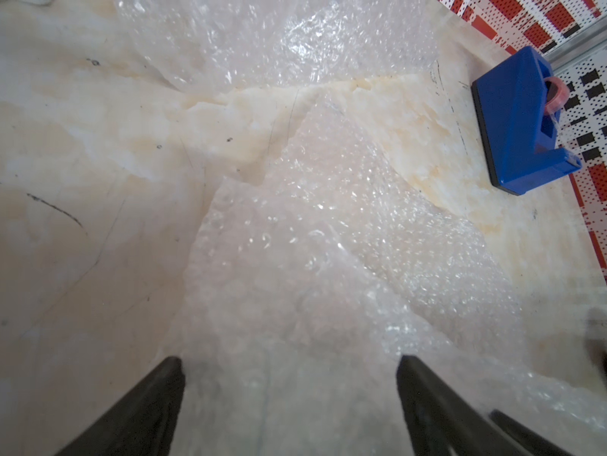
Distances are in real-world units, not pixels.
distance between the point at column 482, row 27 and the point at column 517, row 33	0.083 m
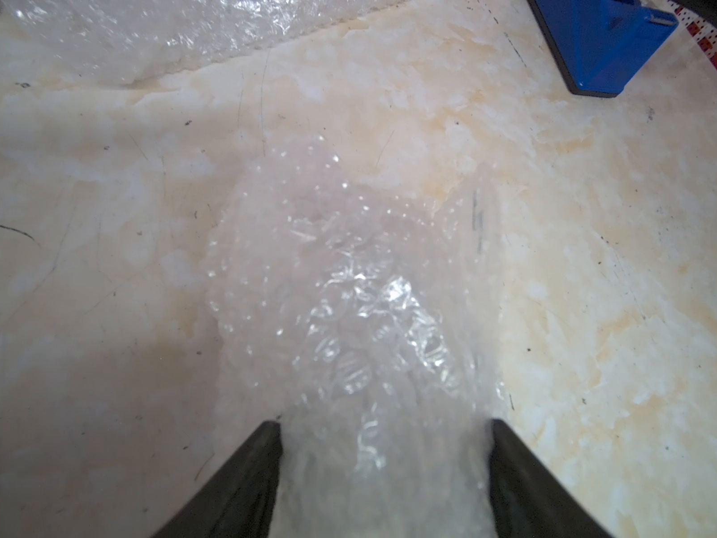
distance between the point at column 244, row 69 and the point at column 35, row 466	0.208 m
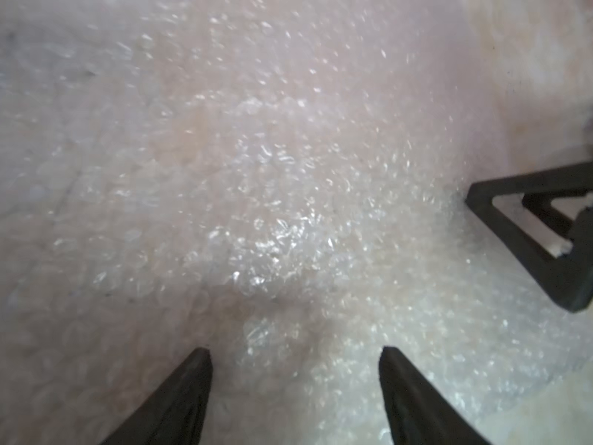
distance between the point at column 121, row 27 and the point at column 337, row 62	0.108 m
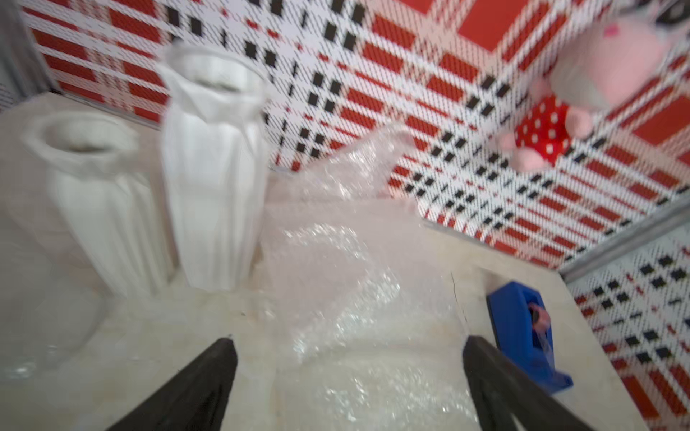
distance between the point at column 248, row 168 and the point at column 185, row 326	0.197 m
